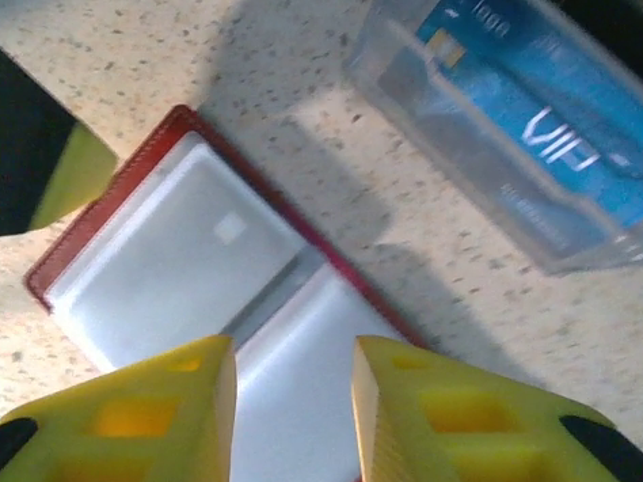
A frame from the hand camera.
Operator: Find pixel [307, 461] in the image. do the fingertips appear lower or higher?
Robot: higher
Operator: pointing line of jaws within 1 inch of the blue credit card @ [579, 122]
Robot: no
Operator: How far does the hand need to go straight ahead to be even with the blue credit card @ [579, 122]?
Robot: approximately 2.8 inches
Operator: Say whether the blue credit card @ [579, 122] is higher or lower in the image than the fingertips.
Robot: higher
